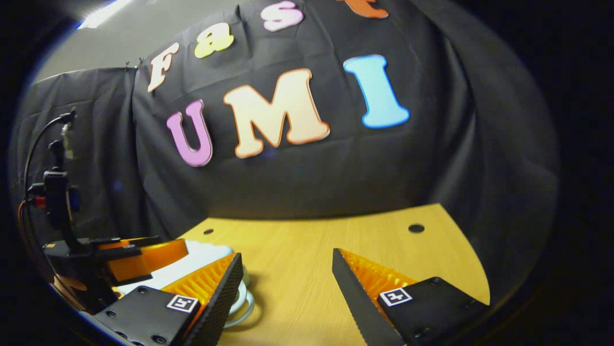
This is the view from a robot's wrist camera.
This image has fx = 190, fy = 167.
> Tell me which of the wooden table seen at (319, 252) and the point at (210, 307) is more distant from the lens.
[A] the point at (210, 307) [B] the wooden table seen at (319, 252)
[B] the wooden table seen at (319, 252)
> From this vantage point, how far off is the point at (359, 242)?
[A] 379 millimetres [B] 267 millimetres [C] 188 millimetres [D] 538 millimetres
[D] 538 millimetres
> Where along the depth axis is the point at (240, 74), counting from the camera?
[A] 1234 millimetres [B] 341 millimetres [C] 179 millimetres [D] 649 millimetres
[D] 649 millimetres
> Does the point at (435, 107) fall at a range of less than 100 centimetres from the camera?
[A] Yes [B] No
[A] Yes
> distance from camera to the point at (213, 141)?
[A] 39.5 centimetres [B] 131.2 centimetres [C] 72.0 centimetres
[C] 72.0 centimetres
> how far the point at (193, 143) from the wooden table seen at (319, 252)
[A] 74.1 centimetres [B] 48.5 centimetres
[A] 74.1 centimetres
